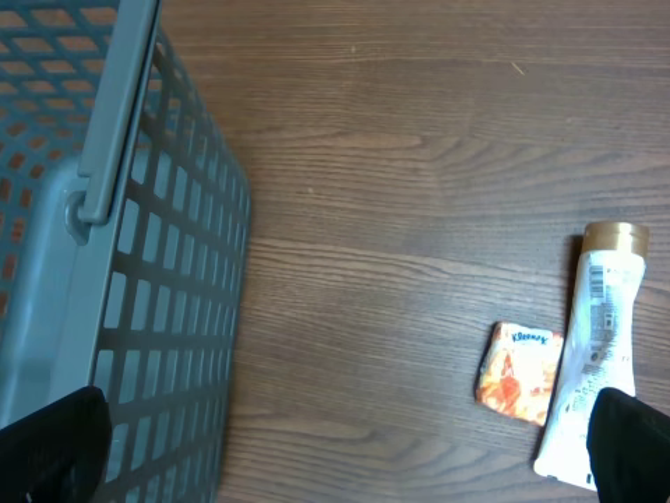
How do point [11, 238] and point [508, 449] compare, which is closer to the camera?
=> point [508, 449]
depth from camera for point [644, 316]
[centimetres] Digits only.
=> 38.8
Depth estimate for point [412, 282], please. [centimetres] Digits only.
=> 42.7
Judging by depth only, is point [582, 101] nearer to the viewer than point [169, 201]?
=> no
